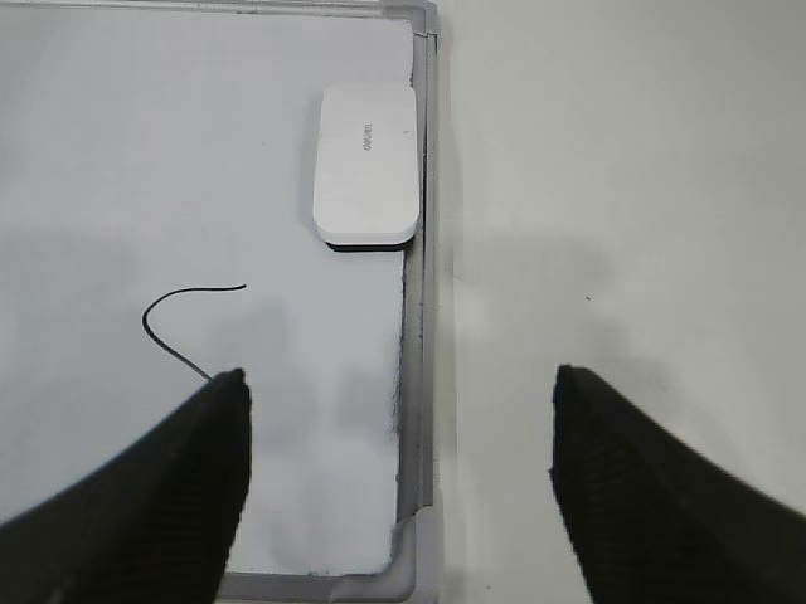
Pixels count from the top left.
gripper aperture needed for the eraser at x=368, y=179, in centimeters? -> Close to 6.1 cm.
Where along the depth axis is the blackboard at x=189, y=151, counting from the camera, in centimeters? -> Estimated at 41.0 cm.
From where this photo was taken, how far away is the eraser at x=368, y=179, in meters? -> Looks like 0.359 m.
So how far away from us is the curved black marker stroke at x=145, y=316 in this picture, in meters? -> Depth: 0.336 m.
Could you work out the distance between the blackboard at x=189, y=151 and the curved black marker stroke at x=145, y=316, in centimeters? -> The distance is about 12.8 cm.
